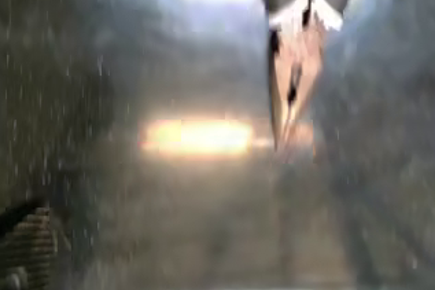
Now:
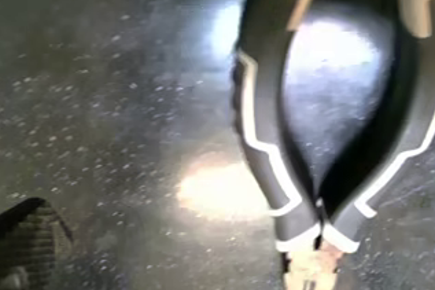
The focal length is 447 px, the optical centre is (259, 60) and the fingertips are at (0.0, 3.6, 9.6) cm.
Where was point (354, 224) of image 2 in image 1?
out of view
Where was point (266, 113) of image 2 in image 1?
out of view
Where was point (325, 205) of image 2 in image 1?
out of view
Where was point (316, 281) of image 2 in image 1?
[302, 67]
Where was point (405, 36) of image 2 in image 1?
out of view
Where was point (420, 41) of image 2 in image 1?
out of view
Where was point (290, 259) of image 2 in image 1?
[279, 39]
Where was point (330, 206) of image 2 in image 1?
out of view
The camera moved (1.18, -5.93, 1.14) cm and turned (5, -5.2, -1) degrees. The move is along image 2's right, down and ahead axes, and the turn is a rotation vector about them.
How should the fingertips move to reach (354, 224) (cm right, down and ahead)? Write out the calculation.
Match in image 1: out of view, so can't triangulate
Depth ≈ 13.6 cm
Right of the camera = (x - centre x) × depth / focal length = (354 - 259) × 13.6 / 447 = 2.9 cm
Down from the camera = (y - centre y) × depth / focal length = (224 - 60) × 13.6 / 447 = 5.0 cm
From the fingertips = (right, down, depth) - fingertips = (2.9, 5.0, 13.6) - (0.0, 3.6, 9.6) = (2.9, 1.4, 4.0) cm
Is that point where the fingertips would close? no
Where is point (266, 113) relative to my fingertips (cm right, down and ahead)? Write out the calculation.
Match in image 1: out of view, so can't triangulate
Depth ≈ 11.6 cm
Right of the camera = (x - centre x) × depth / focal length = (266 - 259) × 11.6 / 447 = 0.2 cm
Down from the camera = (y - centre y) × depth / focal length = (113 - 60) × 11.6 / 447 = 1.4 cm
From the fingertips = (right, down, depth) - fingertips = (0.2, 1.4, 11.6) - (0.0, 3.6, 9.6) = (0.2, -2.2, 2.0) cm
Is that point where the fingertips would close? no
